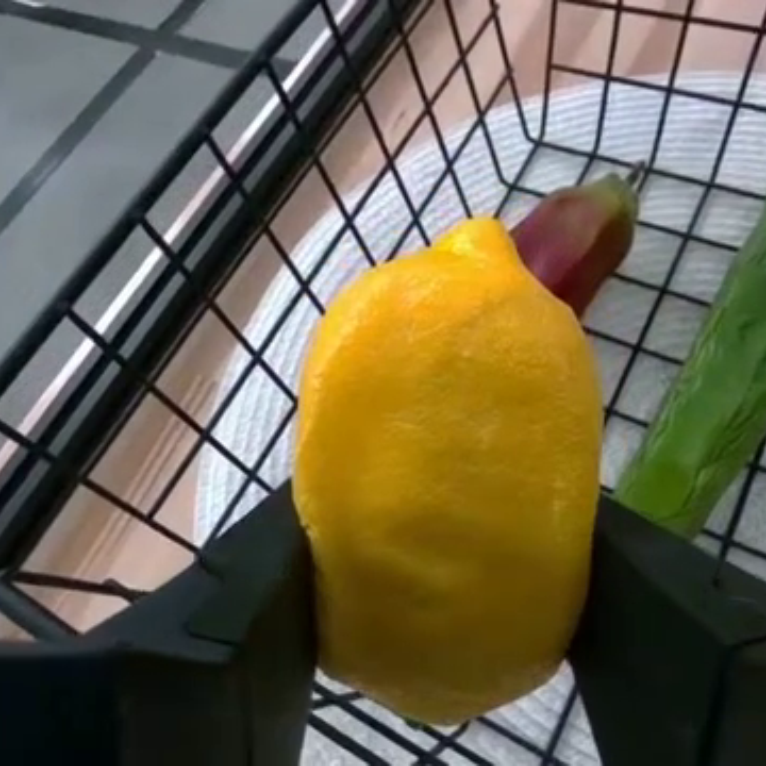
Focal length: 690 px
**Question:** Tell me the width of the yellow fruit near <445, 488> in the real world. Report lengths in centimeters. Roughly is fine.
**Answer:** 4

**Question:** What is the longest dimension of the yellow fruit near <445, 488>? Report lengths in centimeters. Roughly is fine.
**Answer:** 7

